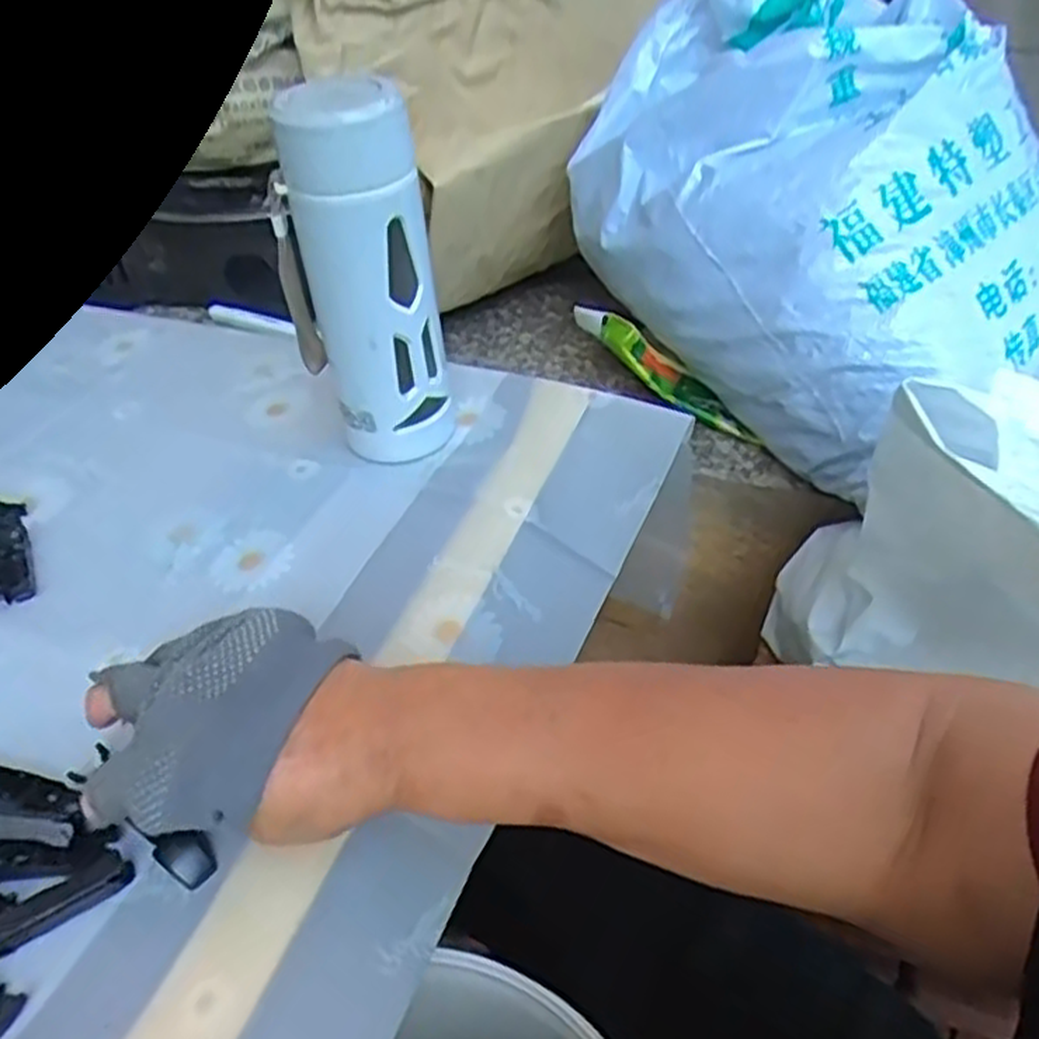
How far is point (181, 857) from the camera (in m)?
0.357
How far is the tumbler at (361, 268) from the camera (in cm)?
50.0
